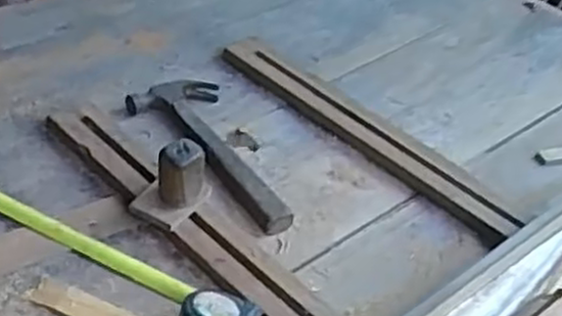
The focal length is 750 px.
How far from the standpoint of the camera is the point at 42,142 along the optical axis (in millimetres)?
822

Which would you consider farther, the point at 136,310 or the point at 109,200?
the point at 109,200

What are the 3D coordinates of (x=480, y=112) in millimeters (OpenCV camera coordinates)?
(255, -57, 1000)

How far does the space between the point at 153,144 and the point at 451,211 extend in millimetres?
336

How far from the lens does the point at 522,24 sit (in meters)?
1.233

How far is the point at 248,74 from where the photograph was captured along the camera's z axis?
992mm

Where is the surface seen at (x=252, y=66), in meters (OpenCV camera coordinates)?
(-0.039, -0.121, 0.998)

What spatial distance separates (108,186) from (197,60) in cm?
28.8

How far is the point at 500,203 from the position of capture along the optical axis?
0.832m

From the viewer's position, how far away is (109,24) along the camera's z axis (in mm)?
1078

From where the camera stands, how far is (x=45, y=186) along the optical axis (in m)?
0.777

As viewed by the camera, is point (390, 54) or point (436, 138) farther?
point (390, 54)

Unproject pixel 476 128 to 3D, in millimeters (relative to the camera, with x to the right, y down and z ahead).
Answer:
(244, -36, 976)

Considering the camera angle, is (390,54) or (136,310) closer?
(136,310)

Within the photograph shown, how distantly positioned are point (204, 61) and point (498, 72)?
0.416 metres

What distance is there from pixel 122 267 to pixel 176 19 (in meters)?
0.527

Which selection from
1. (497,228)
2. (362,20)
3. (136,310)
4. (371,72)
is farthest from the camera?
(362,20)

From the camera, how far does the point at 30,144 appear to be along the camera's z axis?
2.696 ft

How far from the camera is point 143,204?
0.743 metres

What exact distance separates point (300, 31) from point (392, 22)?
0.525 feet

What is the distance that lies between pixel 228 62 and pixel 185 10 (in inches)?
6.47

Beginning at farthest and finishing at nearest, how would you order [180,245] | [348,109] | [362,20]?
[362,20]
[348,109]
[180,245]

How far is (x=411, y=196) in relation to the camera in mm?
843
